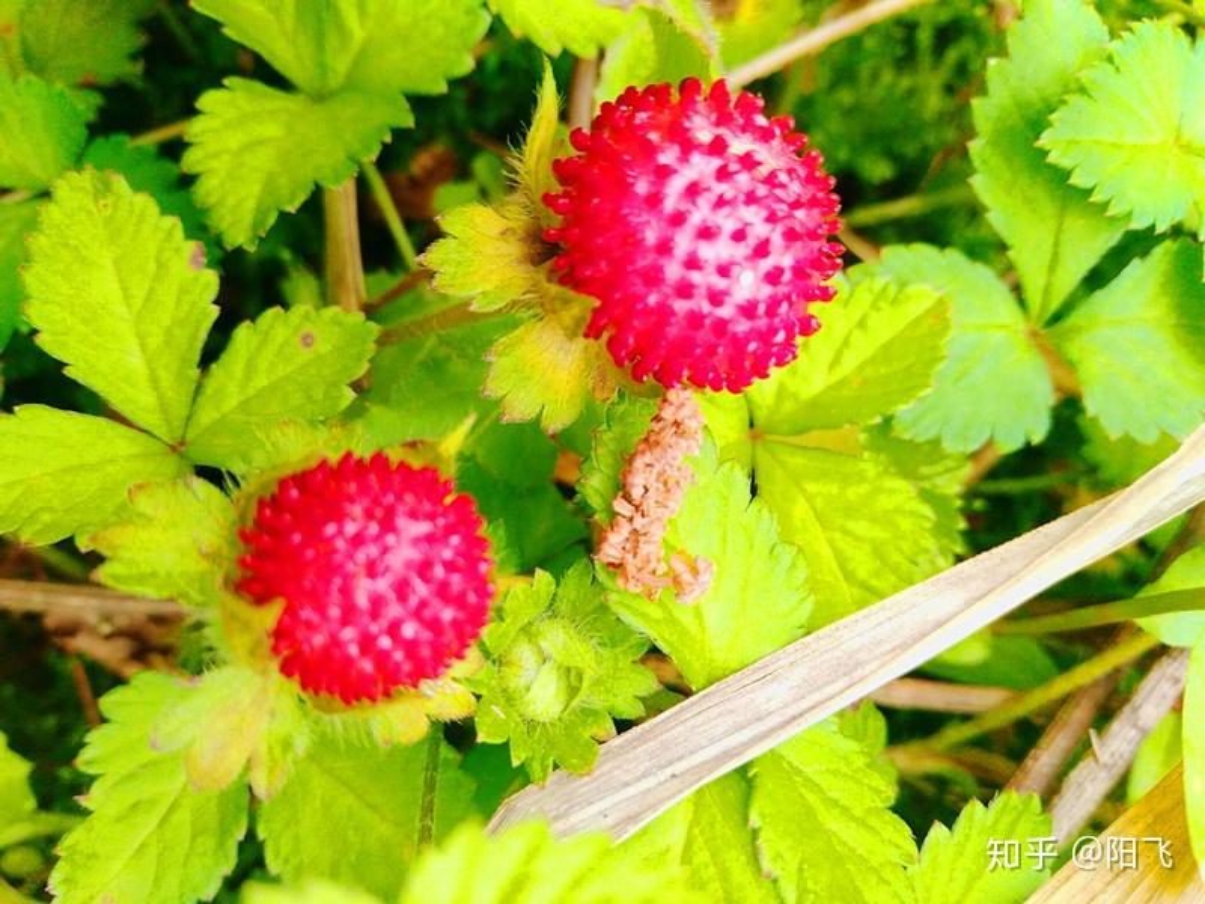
If you stretched a string from the mock strawberry fruit at (x=695, y=232) straight to the green stem at (x=1040, y=695), how long would it be? Reply in plain English.
=> Going straight from the mock strawberry fruit at (x=695, y=232) to the green stem at (x=1040, y=695) covers 1.5 inches.
Planning a pinch grasp on the mock strawberry fruit at (x=695, y=232): how wide is it? Reply in plain English.
=> To fit around the mock strawberry fruit at (x=695, y=232), the fingers should spread 0.5 inches.
Which sits in front relative to the camera, the green stem at (x=1040, y=695) or the mock strawberry fruit at (x=695, y=232)? Reply in plain English.
=> Of the green stem at (x=1040, y=695) and the mock strawberry fruit at (x=695, y=232), the camera is closer to the mock strawberry fruit.
